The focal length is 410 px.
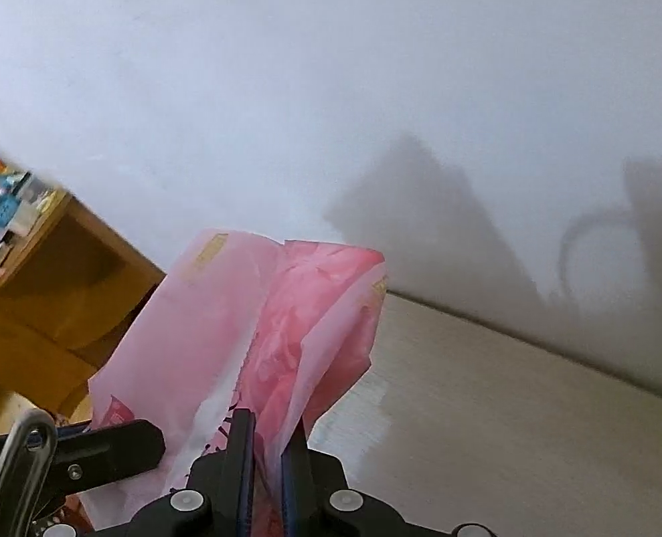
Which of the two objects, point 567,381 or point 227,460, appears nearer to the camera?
point 227,460

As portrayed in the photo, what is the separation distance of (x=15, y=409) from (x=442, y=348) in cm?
225.0

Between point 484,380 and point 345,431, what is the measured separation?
93 mm

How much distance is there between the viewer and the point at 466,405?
0.740 ft

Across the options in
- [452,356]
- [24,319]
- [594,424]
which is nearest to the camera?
[594,424]

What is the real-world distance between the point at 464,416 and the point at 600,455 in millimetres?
87

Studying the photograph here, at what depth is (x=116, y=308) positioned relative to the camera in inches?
42.99

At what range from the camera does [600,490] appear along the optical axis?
0.159 meters

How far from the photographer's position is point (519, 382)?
22.0cm

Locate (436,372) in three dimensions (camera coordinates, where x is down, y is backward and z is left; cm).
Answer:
(6.3, -24.7, -6.7)

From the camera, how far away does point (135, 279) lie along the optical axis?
111.9 cm

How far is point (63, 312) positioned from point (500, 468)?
143.2cm

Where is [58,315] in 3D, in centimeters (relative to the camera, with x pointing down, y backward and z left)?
(14.4, -119.5, 93.3)

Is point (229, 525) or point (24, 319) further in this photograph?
point (24, 319)

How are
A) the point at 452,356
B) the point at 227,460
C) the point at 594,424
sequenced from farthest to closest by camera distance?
the point at 452,356 > the point at 594,424 > the point at 227,460

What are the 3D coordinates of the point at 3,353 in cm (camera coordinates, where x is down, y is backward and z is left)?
(32.3, -128.6, 134.6)

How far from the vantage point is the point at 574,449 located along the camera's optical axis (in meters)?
0.181

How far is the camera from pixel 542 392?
210 mm

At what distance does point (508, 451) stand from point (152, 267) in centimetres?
103.8

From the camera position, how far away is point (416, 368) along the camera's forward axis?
0.255 m

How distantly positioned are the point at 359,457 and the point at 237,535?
17.6 centimetres

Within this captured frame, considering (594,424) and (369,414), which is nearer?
(594,424)

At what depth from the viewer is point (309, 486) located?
88 mm
